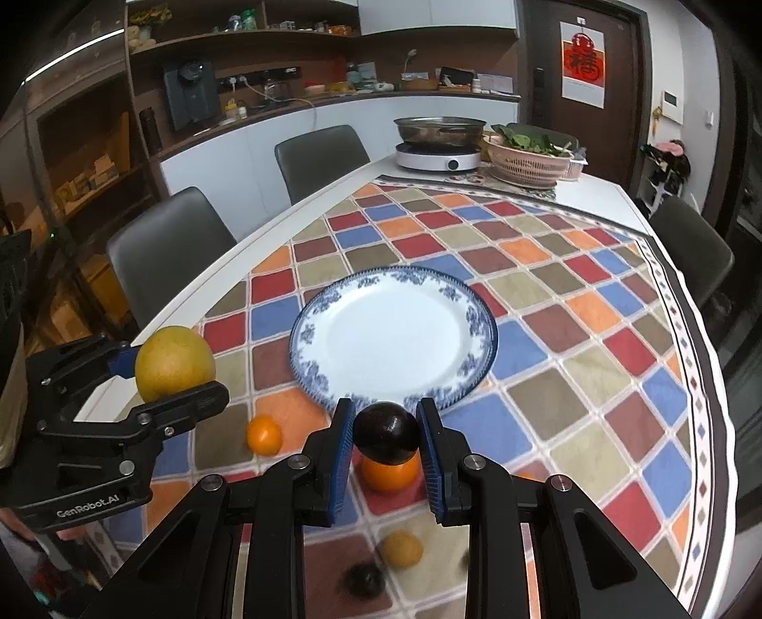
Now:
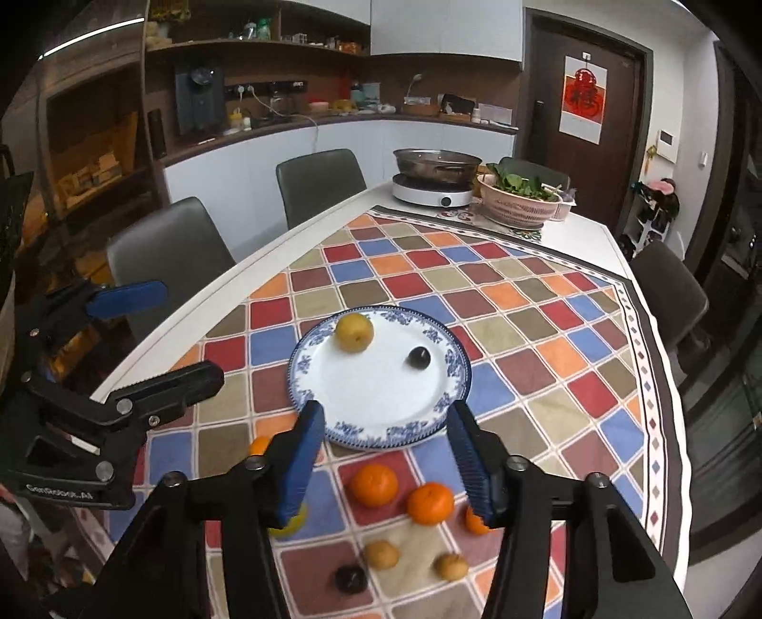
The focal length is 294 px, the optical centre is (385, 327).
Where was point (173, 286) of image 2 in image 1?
[178, 277]
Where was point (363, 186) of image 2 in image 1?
[366, 160]
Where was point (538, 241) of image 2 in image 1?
[553, 199]
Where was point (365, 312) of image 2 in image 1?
[373, 274]
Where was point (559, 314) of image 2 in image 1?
[585, 268]
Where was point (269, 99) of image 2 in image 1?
[263, 87]
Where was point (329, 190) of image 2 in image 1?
[332, 166]
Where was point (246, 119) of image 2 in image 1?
[242, 109]
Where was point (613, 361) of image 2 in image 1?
[646, 316]
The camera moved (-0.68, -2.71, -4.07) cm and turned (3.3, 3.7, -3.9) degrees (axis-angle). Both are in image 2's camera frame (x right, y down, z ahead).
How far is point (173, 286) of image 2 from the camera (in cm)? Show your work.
Same point in image 1: (178, 277)
Lens distortion: too large to triangulate
Depth by eye ≈ 69.8 cm
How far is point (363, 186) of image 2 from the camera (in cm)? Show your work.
Same point in image 1: (366, 160)
Lens distortion: too large to triangulate
Depth by eye ≈ 103.4 cm
